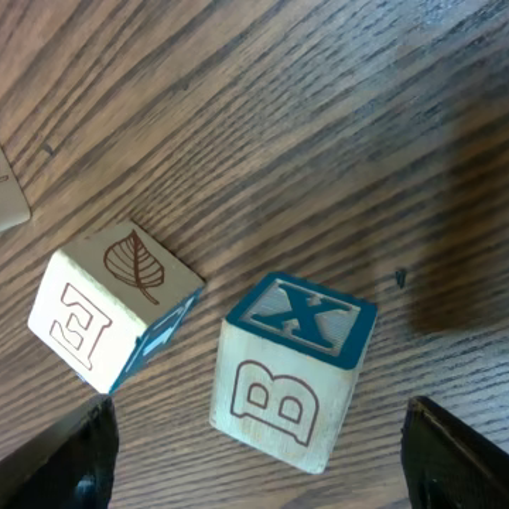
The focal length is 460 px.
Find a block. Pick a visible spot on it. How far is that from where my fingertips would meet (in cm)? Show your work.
Where the fingertips would meet: pixel (256, 420), depth ≈ 9.5 cm
Block: pixel (297, 327), depth ≈ 10.0 cm
Ahead = object depth - fingertip depth = 10.0 - 9.5 = 0.5 cm
Right of the fingertips ≈ 0.9 cm
Down from the fingertips ≈ -1.9 cm
Straight-line distance = √(ahead² + right² + down²) = √(0.5² + 0.9² + (-1.9)²) = 2.2 cm
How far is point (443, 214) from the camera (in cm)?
10.1
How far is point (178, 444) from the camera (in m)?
0.164
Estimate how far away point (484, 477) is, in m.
0.063
